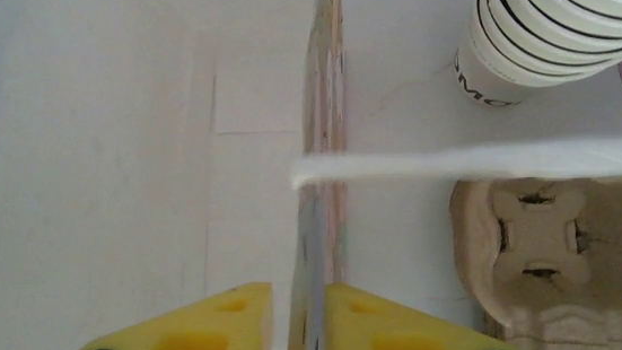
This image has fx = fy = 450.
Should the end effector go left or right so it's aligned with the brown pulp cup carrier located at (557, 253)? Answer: right
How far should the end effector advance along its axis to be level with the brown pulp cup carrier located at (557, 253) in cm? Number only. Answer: 15.2
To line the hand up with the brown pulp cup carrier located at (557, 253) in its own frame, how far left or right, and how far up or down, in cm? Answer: right: 16.5, then down: 11.5
